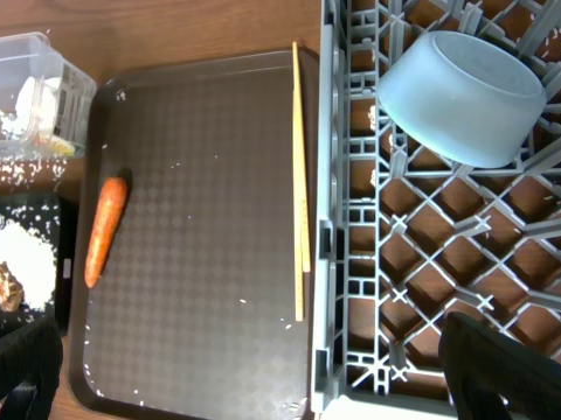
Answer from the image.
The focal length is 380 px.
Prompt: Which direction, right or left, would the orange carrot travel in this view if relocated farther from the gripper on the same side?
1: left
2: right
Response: 1

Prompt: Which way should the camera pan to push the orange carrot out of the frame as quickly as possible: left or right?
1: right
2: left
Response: 1

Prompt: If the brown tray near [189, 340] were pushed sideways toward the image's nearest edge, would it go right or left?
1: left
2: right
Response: 1

